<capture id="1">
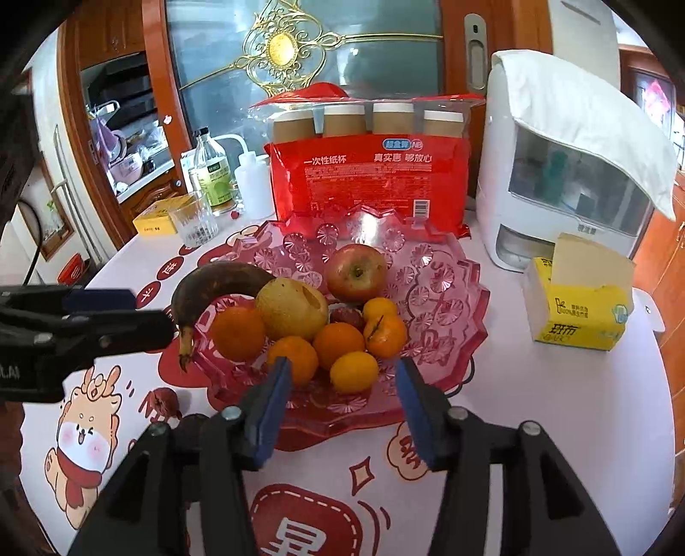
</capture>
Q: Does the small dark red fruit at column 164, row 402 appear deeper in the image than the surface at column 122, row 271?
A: no
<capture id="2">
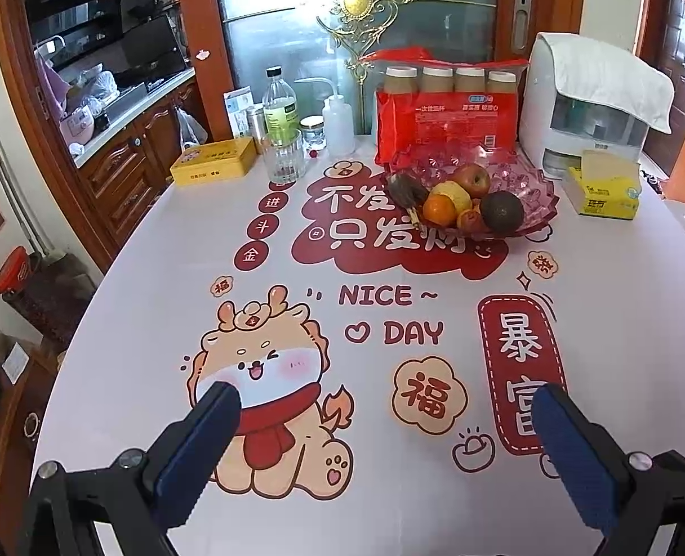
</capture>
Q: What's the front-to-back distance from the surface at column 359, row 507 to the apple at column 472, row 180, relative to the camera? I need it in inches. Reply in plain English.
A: How much farther the apple at column 472, row 180 is than the surface at column 359, row 507 from the camera: 9.3 inches.
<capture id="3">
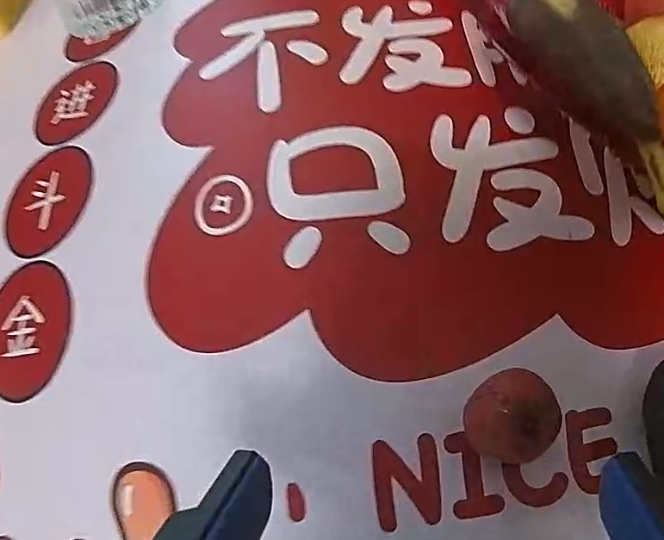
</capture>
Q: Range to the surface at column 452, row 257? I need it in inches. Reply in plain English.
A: Along the camera's viewing axis, the surface at column 452, row 257 is 8.1 inches out.
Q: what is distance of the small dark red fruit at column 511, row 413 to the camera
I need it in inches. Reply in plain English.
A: From where the picture was taken, the small dark red fruit at column 511, row 413 is about 5.9 inches away.
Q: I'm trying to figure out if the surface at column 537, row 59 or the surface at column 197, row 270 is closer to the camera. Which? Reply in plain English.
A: In this photo, of the surface at column 537, row 59 and the surface at column 197, row 270, the one closer to the camera is the surface at column 537, row 59.
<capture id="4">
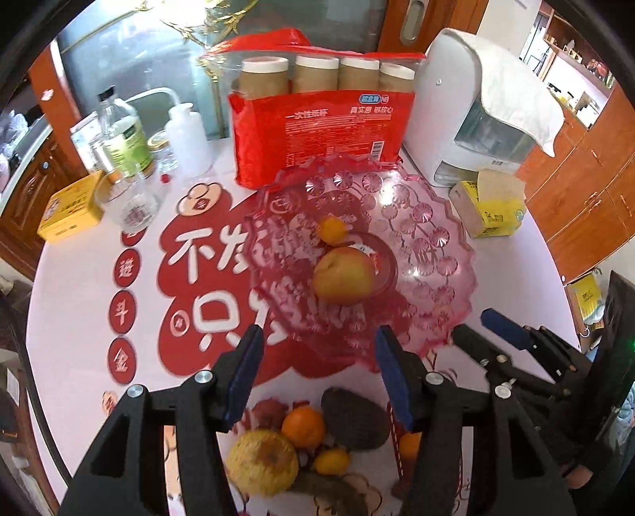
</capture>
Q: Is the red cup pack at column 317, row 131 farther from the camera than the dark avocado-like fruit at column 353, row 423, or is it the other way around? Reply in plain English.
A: Of the red cup pack at column 317, row 131 and the dark avocado-like fruit at column 353, row 423, the more distant from the viewpoint is the red cup pack.
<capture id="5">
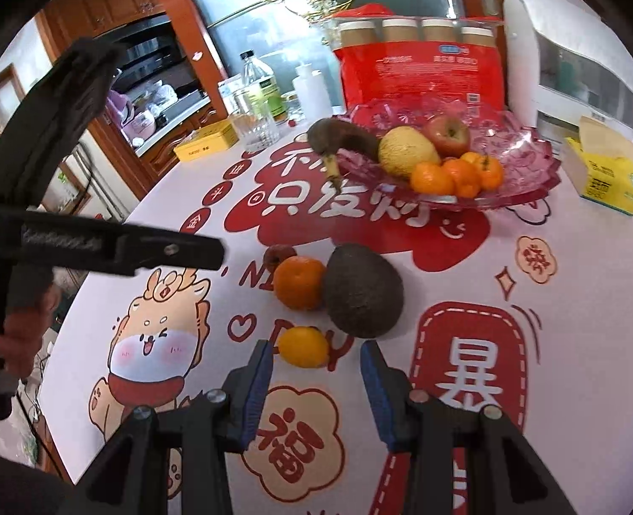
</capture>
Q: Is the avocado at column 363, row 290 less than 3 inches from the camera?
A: no
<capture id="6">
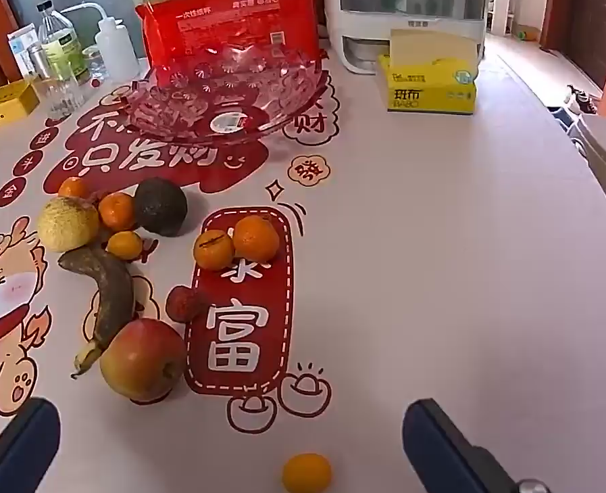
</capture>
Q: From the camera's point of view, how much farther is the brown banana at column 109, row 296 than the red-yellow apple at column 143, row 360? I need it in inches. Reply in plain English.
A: The brown banana at column 109, row 296 is farther from the camera than the red-yellow apple at column 143, row 360 by 2.6 inches.
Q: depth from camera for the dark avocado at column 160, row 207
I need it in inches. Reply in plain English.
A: The scene depth at the dark avocado at column 160, row 207 is 15.3 inches.
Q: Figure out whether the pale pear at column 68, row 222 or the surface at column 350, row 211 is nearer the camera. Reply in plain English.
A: Looking at the surface at column 350, row 211 and the pale pear at column 68, row 222, what sits nearer the lens is the pale pear at column 68, row 222.
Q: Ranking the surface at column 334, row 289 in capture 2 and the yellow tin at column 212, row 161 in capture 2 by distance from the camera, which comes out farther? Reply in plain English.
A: Seen from the camera, of the surface at column 334, row 289 in capture 2 and the yellow tin at column 212, row 161 in capture 2 the further one is the yellow tin at column 212, row 161 in capture 2.
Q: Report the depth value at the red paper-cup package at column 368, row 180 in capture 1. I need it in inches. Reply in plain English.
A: The distance from the camera to the red paper-cup package at column 368, row 180 in capture 1 comes out to 12.3 inches.
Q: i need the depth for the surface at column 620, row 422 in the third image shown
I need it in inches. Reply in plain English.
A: The surface at column 620, row 422 in the third image shown sits 6.7 inches from the camera.
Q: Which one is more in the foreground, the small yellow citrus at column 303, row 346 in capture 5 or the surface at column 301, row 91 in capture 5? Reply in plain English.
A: Of the small yellow citrus at column 303, row 346 in capture 5 and the surface at column 301, row 91 in capture 5, the lower depth value goes to the small yellow citrus at column 303, row 346 in capture 5.
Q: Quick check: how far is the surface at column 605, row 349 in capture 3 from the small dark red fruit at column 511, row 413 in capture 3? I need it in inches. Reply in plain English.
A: Going straight from the surface at column 605, row 349 in capture 3 to the small dark red fruit at column 511, row 413 in capture 3 covers 2.4 inches.
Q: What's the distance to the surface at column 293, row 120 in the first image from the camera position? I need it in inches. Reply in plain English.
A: Along the camera's viewing axis, the surface at column 293, row 120 in the first image is 10.9 inches out.
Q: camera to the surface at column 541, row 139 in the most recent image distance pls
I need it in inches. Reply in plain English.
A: The estimated depth of the surface at column 541, row 139 in the most recent image from the camera is 20.8 inches.
